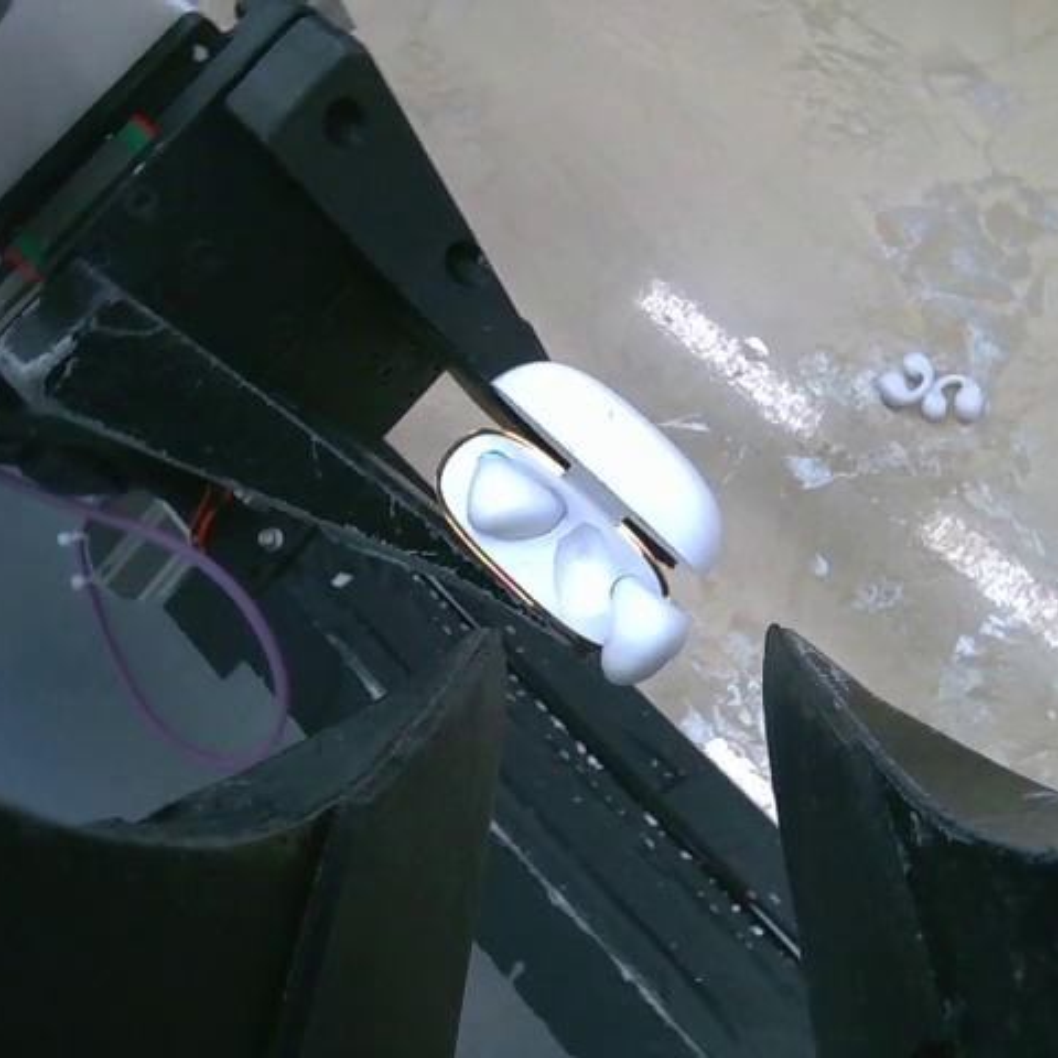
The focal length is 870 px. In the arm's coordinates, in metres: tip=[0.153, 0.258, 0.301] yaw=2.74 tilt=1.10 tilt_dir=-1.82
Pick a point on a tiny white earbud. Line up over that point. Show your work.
Tiny white earbud: pixel (512, 505)
Spot straight below the gripper: (633, 647)
Error right in the picture ≈ -0.023 m
Error up in the picture ≈ 0.026 m
Picture right, in the arm's axes = (cos(yaw), sin(yaw)) = (cos(2.74), sin(2.74)) = (-0.920, 0.391)
Picture up, in the arm's axes = (-sin(yaw), cos(yaw)) = (-0.391, -0.920)
Move = error right × picture right + error up × picture up = -0.023 × (-0.920, 0.391) + 0.026 × (-0.391, -0.920) = (0.011, -0.033) m
New position = tip + move = (0.153, 0.258) + (0.011, -0.033) = (0.164, 0.225) m
Length of the move = √(0.011² + (-0.033)²) = 0.035 m
Lined up already (within 0.02 m)? 0.035 ≥ 0.02, so no
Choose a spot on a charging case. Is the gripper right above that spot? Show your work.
Charging case: pixel (580, 516)
Spot straight below the gripper: (633, 647)
Error right in the picture ≈ -0.013 m
Error up in the picture ≈ 0.025 m
Picture right, in the arm's axes = (cos(yaw), sin(yaw)) = (cos(2.74), sin(2.74)) = (-0.920, 0.391)
Picture up, in the arm's axes = (-sin(yaw), cos(yaw)) = (-0.391, -0.920)
Move = error right × picture right + error up × picture up = -0.013 × (-0.920, 0.391) + 0.025 × (-0.391, -0.920) = (0.002, -0.028) m
New position = tip + move = (0.153, 0.258) + (0.002, -0.028) = (0.155, 0.230) m
Length of the move = √(0.002² + (-0.028)²) = 0.028 m
Lined up (within 0.02 m)? 0.028 ≥ 0.02, so no
